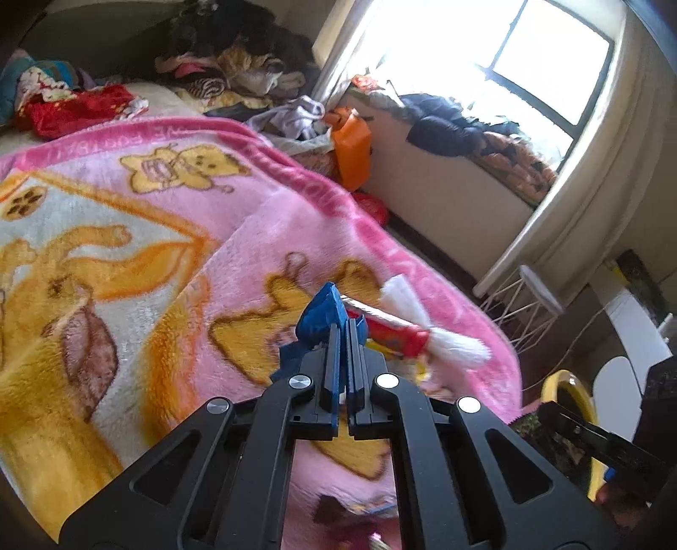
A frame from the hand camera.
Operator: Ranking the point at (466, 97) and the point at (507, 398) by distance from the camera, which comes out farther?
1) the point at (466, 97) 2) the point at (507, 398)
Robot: 1
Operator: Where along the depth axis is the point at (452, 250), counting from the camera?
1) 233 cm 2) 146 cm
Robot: 2
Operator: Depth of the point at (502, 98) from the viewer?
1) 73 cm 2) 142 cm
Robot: 2
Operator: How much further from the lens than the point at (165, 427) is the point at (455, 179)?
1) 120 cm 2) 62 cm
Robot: 1
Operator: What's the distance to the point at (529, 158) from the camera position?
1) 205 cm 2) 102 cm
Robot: 2
